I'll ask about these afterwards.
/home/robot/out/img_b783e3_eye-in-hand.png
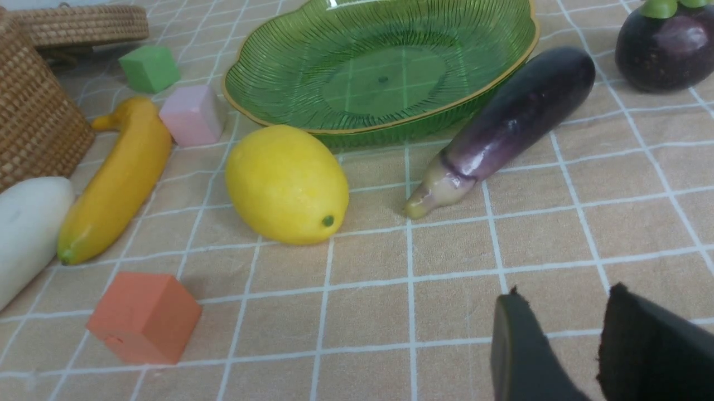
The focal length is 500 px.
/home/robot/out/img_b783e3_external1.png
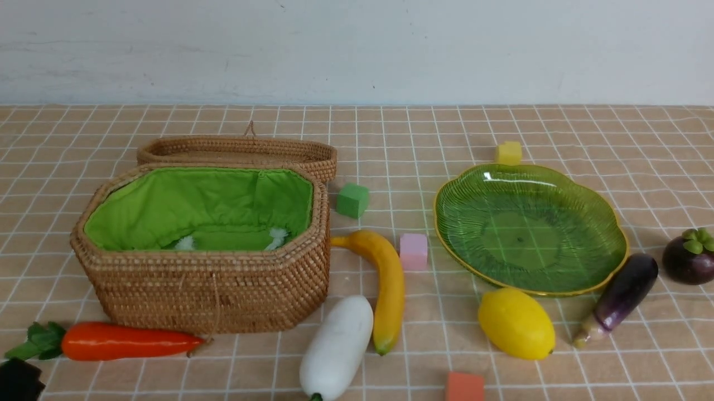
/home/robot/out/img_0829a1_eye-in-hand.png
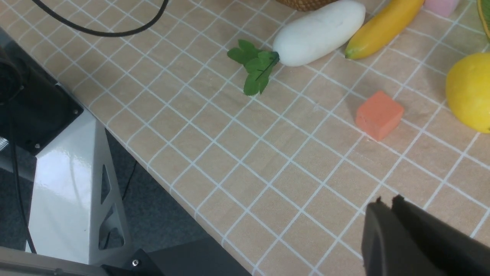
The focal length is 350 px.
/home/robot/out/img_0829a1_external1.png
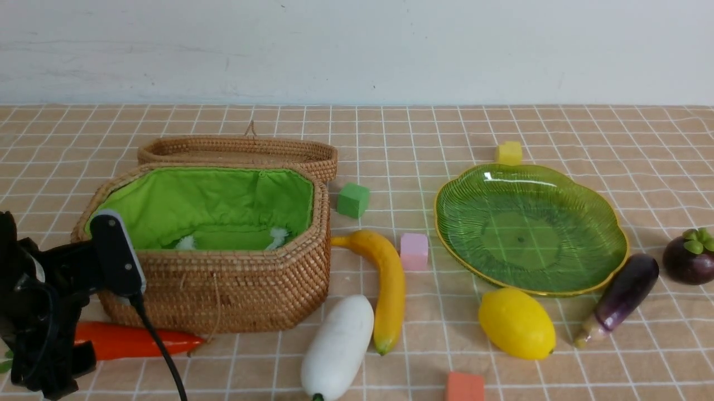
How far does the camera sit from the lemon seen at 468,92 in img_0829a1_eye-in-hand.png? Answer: Depth: 35 cm.
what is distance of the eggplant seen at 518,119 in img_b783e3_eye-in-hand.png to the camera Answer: I'd say 30 cm.
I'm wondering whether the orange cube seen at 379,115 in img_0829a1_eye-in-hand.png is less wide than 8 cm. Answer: yes
